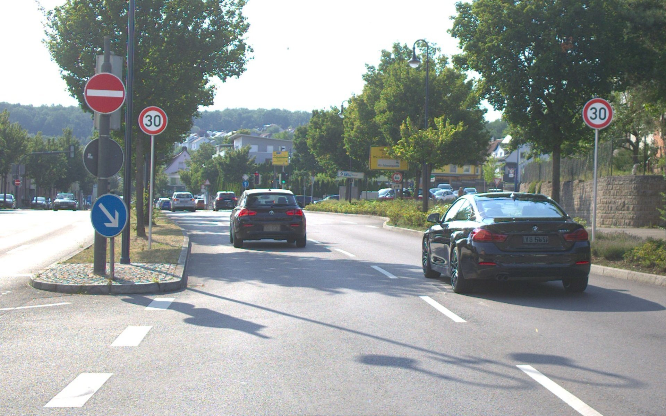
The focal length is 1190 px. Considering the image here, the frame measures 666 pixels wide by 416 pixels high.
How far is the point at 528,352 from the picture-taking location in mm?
10857

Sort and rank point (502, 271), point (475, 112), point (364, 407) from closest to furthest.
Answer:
point (364, 407) < point (502, 271) < point (475, 112)

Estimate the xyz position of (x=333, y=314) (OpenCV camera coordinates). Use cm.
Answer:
(3, 128, 1382)

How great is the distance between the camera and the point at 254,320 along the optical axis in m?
13.2

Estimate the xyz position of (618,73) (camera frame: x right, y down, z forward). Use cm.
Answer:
(598, -270, 2469)

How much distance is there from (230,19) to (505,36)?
6981mm

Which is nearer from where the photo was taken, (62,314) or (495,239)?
(62,314)

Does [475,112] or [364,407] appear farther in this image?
[475,112]

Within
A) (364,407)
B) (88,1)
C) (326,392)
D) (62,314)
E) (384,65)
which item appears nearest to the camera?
(364,407)

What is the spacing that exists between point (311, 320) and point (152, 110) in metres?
12.5

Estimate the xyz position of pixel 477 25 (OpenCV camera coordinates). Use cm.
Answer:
(329, -398, 2672)

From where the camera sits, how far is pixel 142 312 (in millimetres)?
13917

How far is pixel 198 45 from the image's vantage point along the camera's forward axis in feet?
91.9

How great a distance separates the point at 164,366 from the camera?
9849 mm

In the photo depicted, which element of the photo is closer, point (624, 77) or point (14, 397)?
point (14, 397)

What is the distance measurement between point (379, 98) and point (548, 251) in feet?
153

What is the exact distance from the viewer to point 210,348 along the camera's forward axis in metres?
11.0

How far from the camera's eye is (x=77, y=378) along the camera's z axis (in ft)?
30.3

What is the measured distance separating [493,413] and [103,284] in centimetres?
917

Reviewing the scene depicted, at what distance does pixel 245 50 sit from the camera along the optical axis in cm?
2956

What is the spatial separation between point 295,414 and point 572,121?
1891cm

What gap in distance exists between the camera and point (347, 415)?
25.7 ft

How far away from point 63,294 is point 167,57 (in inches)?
519
